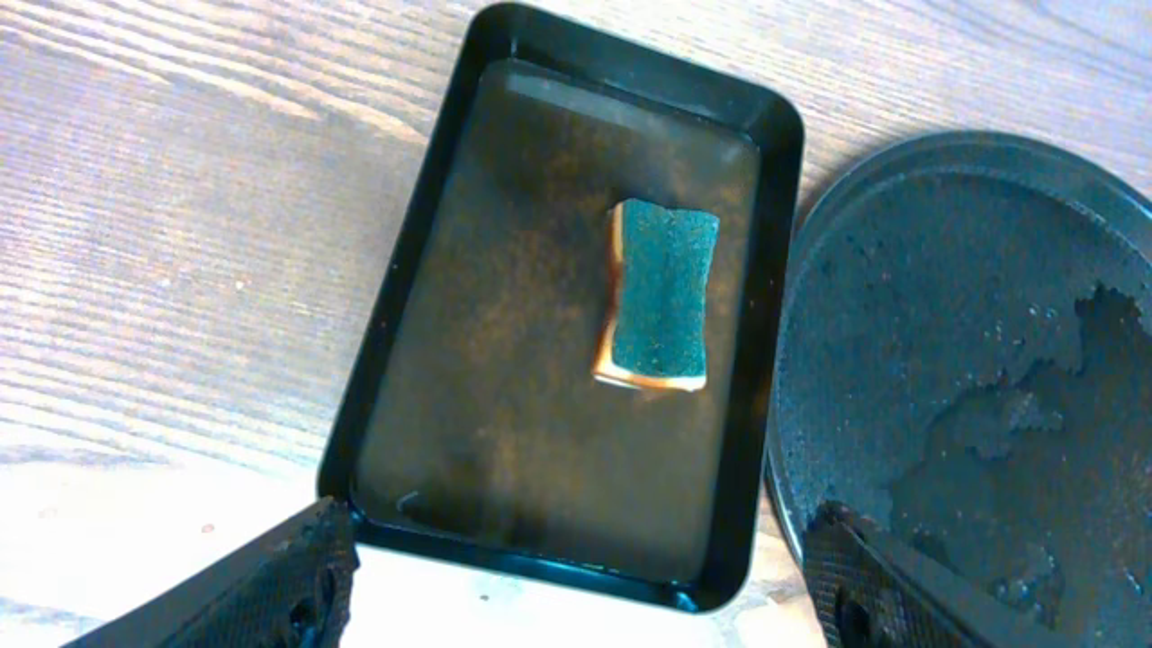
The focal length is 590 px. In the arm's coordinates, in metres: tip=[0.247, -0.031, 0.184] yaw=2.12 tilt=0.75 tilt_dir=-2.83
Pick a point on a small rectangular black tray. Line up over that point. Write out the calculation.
Small rectangular black tray: at (513, 468)
Where the gripper would land: (489, 503)
Error right in the image ≈ 0.011 m
Error up in the image ≈ 0.016 m
Image right, in the arm's axes = (cos(yaw), sin(yaw)) = (cos(2.12), sin(2.12)) = (-0.522, 0.853)
Image up, in the arm's axes = (-sin(yaw), cos(yaw)) = (-0.853, -0.522)
Move = error right × image right + error up × image up = 0.011 × (-0.522, 0.853) + 0.016 × (-0.853, -0.522) = (-0.019, 0.001) m
New position = tip + move = (0.247, -0.031) + (-0.019, 0.001) = (0.228, -0.030) m
Length of the move = √((-0.019)² + 0.001²) = 0.019 m
Already lined up (within 0.02 m)? 0.019 < 0.02, so yes
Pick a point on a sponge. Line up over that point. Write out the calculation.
Sponge: at (650, 357)
Where the gripper would land: (489, 503)
Error right in the image ≈ 0.072 m
Error up in the image ≈ 0.068 m
Image right, in the arm's axes = (cos(yaw), sin(yaw)) = (cos(2.12), sin(2.12)) = (-0.522, 0.853)
Image up, in the arm's axes = (-sin(yaw), cos(yaw)) = (-0.853, -0.522)
Move = error right × image right + error up × image up = 0.072 × (-0.522, 0.853) + 0.068 × (-0.853, -0.522) = (-0.096, 0.026) m
New position = tip + move = (0.247, -0.031) + (-0.096, 0.026) = (0.151, -0.005) m
Length of the move = √((-0.096)² + 0.026²) = 0.099 m
Already lined up (within 0.02 m)? 0.099 ≥ 0.02, so no
